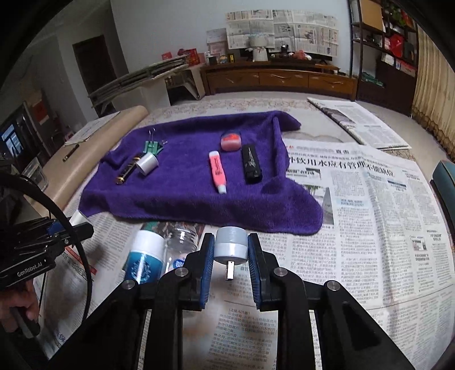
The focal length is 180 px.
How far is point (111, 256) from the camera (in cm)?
18.5
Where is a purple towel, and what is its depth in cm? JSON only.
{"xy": [199, 193], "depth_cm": 18.5}
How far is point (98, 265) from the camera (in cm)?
17.6
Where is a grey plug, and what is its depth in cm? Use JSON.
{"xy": [230, 246], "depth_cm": 10.4}
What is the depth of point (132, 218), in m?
0.223
